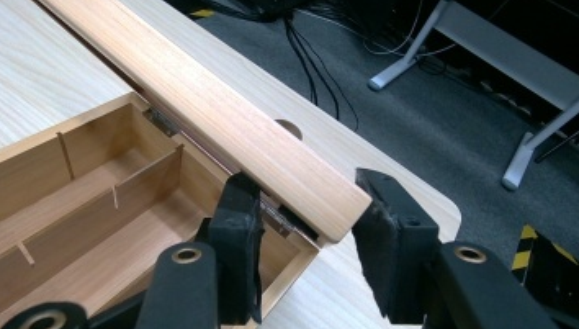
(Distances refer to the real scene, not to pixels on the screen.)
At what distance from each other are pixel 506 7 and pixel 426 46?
43.7cm

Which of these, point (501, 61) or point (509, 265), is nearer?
point (509, 265)

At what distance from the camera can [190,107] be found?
9.1 centimetres

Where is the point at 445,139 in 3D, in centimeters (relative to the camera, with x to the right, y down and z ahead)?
(70.7, -11.0, 163.7)

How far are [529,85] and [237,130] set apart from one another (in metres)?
1.915

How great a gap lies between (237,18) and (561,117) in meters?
1.539

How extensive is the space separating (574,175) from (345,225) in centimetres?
218.8

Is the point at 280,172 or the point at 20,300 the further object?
the point at 20,300

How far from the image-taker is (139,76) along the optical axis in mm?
93

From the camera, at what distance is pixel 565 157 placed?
1.858m

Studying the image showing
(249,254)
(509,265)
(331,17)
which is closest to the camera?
(249,254)

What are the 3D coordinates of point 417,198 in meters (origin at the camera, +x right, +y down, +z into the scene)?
(0.166, 0.045, 0.464)

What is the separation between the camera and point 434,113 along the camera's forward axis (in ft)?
5.703

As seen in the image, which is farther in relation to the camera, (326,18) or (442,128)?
(326,18)

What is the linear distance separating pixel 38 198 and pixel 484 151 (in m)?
1.775

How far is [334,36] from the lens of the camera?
75.22 inches

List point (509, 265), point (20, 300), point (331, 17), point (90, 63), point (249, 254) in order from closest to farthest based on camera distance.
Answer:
point (249, 254) < point (20, 300) < point (90, 63) < point (509, 265) < point (331, 17)

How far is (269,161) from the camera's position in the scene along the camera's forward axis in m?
0.087

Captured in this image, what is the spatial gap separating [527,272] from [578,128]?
1.071m

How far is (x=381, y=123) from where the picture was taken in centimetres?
157.0

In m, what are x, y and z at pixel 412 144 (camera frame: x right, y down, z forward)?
(0.528, -0.083, 1.543)

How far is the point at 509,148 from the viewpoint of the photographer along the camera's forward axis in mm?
1754

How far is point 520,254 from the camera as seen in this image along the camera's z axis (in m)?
1.340
